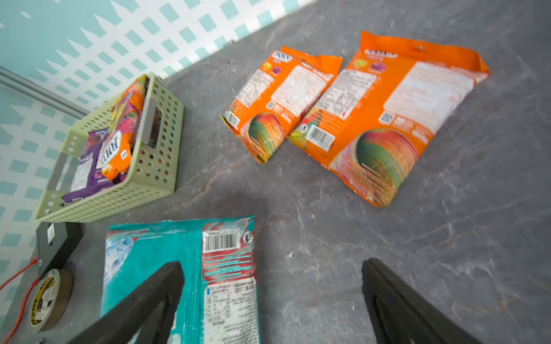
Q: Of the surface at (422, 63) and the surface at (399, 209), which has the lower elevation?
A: surface at (399, 209)
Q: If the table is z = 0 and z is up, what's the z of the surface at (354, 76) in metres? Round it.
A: 0.02
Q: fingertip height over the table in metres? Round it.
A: 0.13
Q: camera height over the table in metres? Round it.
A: 0.23
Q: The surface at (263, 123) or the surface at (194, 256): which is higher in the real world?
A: surface at (194, 256)
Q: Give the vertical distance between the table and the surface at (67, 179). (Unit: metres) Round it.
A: 0.06
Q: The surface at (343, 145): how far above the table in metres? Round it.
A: 0.02
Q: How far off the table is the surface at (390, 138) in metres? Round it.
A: 0.02
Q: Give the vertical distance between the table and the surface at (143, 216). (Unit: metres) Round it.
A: 0.00
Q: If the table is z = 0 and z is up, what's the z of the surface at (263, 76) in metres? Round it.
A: 0.02
